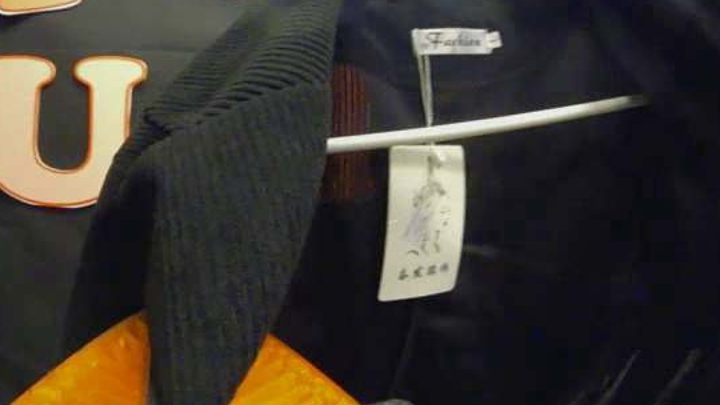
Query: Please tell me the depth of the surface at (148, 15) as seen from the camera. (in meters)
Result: 0.633 m
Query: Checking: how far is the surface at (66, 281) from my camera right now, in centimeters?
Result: 62.3 cm
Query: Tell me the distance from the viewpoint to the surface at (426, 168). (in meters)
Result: 0.222 m
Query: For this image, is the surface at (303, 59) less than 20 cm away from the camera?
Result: yes
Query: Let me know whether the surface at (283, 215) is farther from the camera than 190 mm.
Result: no
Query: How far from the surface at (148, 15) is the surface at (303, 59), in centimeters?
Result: 70.0 cm
